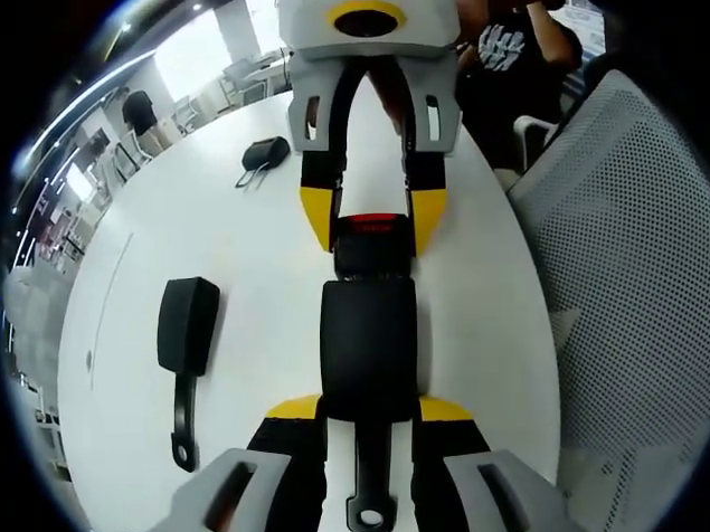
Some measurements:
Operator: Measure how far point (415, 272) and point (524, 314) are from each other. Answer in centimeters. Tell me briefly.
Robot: Point (415, 272) and point (524, 314) sit about 8.2 cm from each other.
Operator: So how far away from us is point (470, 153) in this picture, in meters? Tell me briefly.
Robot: Seen from the camera, point (470, 153) lies at a depth of 0.214 m.
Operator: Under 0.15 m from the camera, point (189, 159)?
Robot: nope
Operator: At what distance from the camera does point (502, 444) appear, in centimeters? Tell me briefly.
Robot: The depth of point (502, 444) is 8.7 cm.
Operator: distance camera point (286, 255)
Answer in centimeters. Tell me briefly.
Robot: Relative to the camera, point (286, 255) sits at a depth of 17.8 cm.
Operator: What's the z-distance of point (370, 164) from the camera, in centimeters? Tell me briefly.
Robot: The estimated depth of point (370, 164) from the camera is 22.1 cm.
